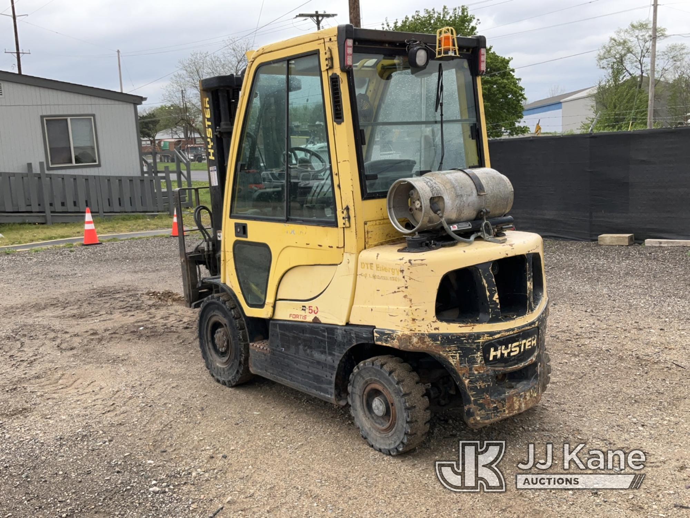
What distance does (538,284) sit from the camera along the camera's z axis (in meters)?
4.34

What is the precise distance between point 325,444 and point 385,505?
842 mm

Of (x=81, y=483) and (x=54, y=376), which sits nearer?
(x=81, y=483)

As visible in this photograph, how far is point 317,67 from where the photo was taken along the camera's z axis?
4.02m

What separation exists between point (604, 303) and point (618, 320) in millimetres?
733

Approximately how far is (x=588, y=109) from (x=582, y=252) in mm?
73212

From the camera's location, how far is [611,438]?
4.15 metres

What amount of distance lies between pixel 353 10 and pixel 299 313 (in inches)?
538

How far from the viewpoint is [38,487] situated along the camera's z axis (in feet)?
12.6

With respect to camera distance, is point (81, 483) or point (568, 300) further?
point (568, 300)

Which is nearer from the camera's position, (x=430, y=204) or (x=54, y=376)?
(x=430, y=204)

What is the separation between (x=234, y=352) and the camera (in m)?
5.12

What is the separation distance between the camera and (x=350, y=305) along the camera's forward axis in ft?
13.2

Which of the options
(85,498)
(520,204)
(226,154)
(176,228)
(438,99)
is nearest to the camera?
(85,498)

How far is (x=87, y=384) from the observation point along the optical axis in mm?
5512

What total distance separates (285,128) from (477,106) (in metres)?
1.44

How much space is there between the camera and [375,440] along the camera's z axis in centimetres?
410

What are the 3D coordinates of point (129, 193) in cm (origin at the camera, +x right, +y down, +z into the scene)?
(-597, -182, 1777)

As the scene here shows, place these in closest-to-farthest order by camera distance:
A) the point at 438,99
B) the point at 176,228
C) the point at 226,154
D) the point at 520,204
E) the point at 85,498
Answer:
the point at 85,498 < the point at 438,99 < the point at 226,154 < the point at 520,204 < the point at 176,228

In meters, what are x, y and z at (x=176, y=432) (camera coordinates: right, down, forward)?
(-1.18, 1.22, 4.50)

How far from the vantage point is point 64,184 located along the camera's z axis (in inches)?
653

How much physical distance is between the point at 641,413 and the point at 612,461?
815 millimetres

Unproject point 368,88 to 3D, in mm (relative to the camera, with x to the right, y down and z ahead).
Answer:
(149, -1077, 4062)
